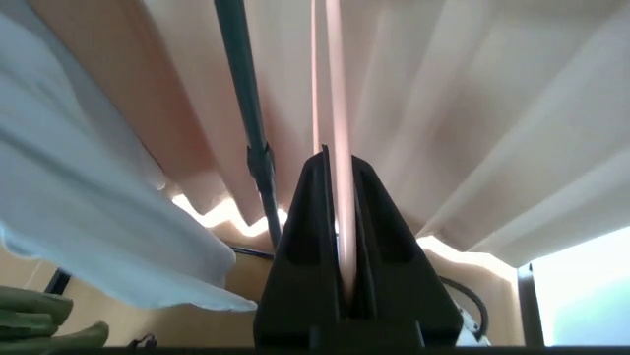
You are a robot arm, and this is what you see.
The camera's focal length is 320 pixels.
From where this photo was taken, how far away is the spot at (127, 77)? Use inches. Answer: 20.7 inches
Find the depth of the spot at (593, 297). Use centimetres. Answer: 83.1 centimetres
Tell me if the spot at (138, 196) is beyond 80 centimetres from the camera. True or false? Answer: false
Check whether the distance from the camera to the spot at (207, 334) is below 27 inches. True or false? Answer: false
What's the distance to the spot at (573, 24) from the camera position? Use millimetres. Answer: 399 millimetres
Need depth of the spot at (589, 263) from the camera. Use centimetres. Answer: 85.3 centimetres
